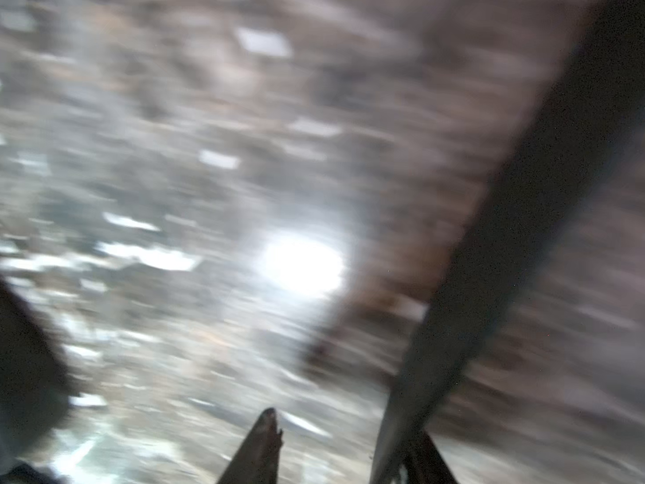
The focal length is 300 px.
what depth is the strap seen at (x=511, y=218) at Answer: around 6.1cm
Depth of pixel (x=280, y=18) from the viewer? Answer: around 6.6cm
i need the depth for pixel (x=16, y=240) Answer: around 14.0cm
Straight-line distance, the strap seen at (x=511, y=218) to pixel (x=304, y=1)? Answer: around 6.0cm
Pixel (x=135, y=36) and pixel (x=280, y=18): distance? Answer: around 4.2cm
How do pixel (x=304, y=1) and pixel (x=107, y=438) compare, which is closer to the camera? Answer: pixel (x=304, y=1)
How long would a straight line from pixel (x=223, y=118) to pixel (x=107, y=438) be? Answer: around 21.3cm
